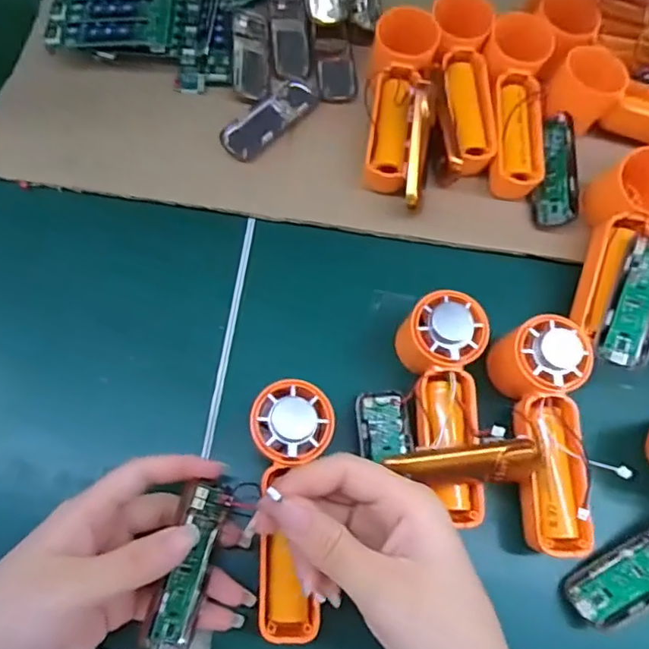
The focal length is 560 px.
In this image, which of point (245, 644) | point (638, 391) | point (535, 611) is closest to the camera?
point (245, 644)

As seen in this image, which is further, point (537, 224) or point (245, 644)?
point (537, 224)

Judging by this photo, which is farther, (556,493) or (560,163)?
(560,163)

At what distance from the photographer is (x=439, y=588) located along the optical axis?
0.23 metres

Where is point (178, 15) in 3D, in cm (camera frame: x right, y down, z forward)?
(-11.0, -23.0, 41.4)

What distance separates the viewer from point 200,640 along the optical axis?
0.943 feet

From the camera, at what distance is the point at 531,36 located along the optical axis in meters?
0.40

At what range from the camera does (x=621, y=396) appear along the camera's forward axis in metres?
0.37

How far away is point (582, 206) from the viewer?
1.306 feet

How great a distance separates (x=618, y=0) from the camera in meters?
0.44

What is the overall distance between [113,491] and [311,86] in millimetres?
316

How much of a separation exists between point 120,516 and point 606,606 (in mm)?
262

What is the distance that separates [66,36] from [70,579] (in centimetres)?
35.3

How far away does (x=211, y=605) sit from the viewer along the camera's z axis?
273mm

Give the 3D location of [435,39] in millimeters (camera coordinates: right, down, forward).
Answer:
(75, -196, 400)

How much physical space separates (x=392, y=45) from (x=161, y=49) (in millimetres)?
165

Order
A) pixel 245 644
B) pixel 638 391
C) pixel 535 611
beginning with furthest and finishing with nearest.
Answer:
1. pixel 638 391
2. pixel 535 611
3. pixel 245 644

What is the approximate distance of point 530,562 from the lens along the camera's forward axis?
0.34 m

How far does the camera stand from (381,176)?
0.38 m

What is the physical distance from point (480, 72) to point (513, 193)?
9.1 centimetres

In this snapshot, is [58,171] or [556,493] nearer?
[556,493]

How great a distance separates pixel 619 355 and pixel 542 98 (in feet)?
0.61

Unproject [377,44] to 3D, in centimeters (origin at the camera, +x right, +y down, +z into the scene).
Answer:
(3.5, -19.3, 39.6)
